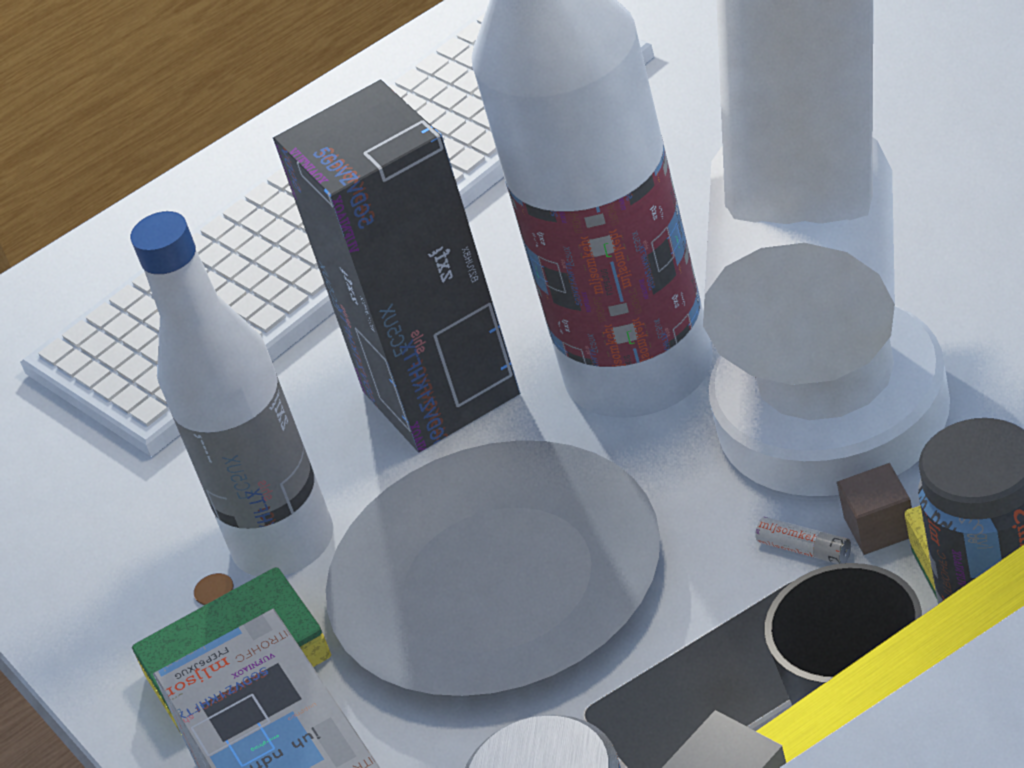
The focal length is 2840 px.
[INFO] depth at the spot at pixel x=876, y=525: 1.5 meters
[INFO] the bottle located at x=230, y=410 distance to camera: 1.5 meters
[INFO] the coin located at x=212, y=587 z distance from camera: 1.6 meters
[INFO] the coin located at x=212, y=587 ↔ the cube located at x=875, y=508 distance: 0.4 meters
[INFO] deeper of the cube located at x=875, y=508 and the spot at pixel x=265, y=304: the spot at pixel x=265, y=304
